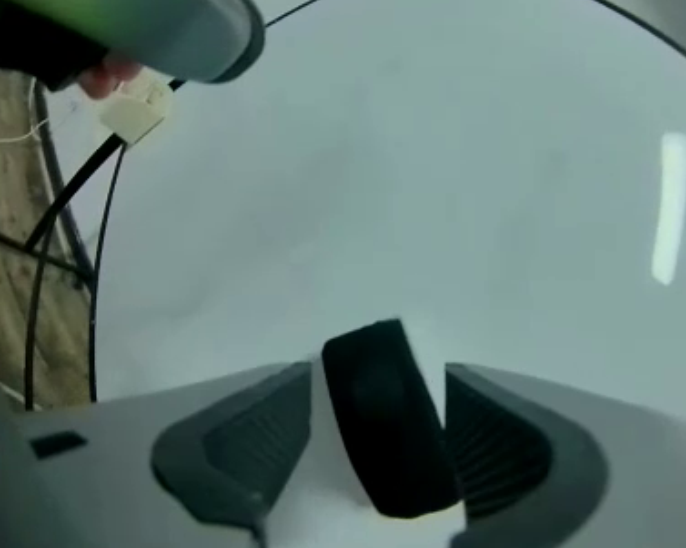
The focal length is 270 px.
How far from the camera would you say point (506, 86) is?
about 19.2 cm
Depth estimate for the eraser at (390, 417), please.
about 15.5 cm
What's the z-distance of point (517, 213) from the camera?
about 16.6 cm
How much is the distance from point (415, 237) to the eraser at (390, 417)?
about 11.9 cm
Looking at this photo, what's the depth of point (439, 73)?
about 22.4 cm
With point (415, 237) as zero, what's the depth of point (312, 104)?
about 8.6 cm
I need to know: is point (337, 93) nearer the camera than point (497, 443) is?
no
